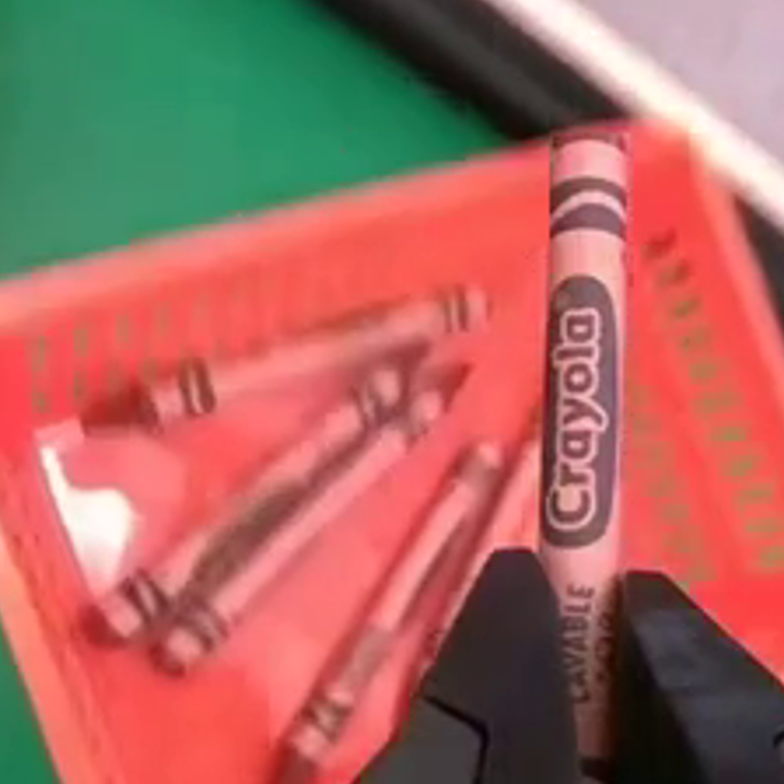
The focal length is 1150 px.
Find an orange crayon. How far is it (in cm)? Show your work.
Location: (211, 607)
Edges: (158, 662), (440, 380)
Size in pixels = √((440 - 158)² + (662 - 380)²) = 399 px
Real size ≈ 8.5 cm
Distance from the camera = focal length × real size / size in pixels = 1150 × 8.5 / 399 = 24.5 cm
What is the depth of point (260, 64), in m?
0.260
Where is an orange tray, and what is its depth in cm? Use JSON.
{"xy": [50, 341], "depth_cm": 18.8}
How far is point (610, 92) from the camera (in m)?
0.266
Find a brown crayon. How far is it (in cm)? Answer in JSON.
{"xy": [400, 600], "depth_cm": 24.5}
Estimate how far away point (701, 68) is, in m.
1.305
